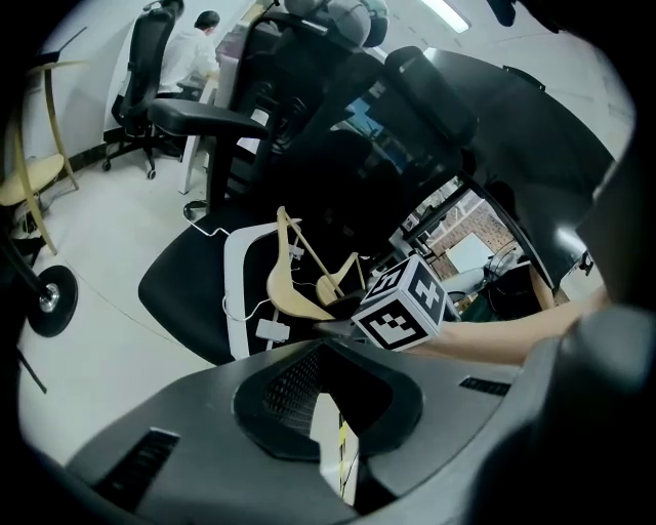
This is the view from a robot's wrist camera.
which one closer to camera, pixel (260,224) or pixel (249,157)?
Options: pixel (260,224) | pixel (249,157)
pixel (260,224)
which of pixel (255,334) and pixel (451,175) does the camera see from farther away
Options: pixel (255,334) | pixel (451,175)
pixel (451,175)
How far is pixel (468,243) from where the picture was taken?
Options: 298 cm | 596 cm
298 cm
